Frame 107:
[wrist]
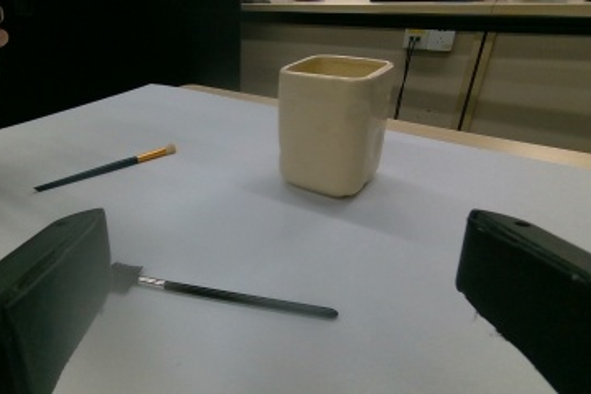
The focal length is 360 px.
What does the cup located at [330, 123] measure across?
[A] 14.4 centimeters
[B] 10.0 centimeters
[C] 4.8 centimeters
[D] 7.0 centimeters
B
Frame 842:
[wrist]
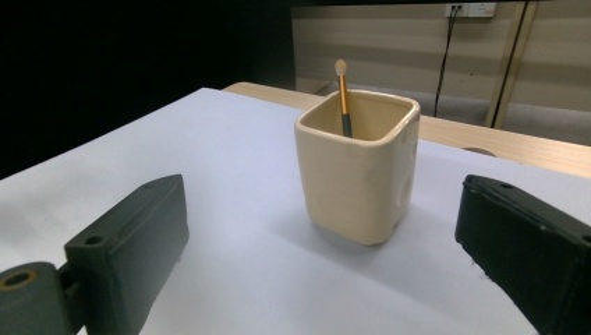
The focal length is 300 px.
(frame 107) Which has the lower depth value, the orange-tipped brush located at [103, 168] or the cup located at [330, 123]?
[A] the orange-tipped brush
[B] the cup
B
